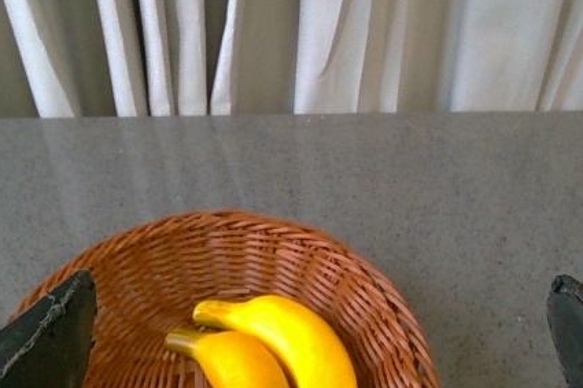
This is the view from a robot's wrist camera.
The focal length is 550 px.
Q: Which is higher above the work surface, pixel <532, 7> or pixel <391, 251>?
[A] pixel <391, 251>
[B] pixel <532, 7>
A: [B] pixel <532, 7>
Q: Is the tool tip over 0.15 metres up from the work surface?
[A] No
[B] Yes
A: [B] Yes
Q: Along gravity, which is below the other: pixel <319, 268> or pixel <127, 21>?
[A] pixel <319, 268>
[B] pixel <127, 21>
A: [A] pixel <319, 268>
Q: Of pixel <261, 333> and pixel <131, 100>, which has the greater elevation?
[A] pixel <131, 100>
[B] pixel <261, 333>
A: [B] pixel <261, 333>
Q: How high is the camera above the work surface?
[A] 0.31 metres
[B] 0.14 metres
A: [A] 0.31 metres
